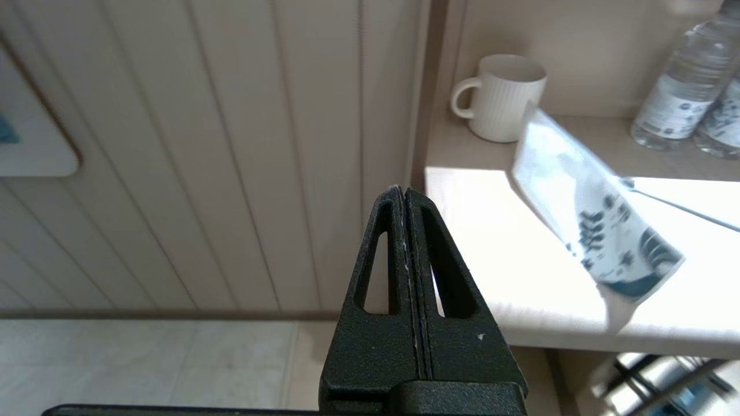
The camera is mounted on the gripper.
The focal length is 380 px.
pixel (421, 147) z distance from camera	0.474 meters
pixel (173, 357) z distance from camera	1.120 meters
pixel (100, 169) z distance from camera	0.732 meters
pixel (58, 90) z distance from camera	0.602 meters
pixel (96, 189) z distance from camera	0.775 meters
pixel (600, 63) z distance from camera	0.547 meters
